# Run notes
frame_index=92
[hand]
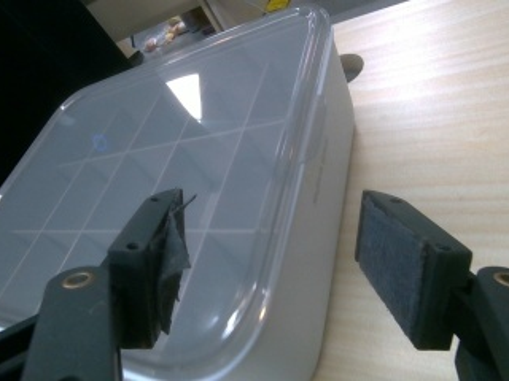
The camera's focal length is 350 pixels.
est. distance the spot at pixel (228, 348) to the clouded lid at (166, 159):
5.9 inches
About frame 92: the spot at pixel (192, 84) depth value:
11.0 inches
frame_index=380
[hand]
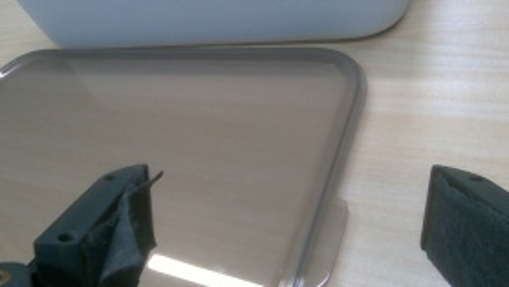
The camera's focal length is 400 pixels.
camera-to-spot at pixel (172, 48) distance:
11.7 inches
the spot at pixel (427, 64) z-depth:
8.4 inches
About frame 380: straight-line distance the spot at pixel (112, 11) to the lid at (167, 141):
4.7 inches
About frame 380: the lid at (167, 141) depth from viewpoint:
9.1 inches
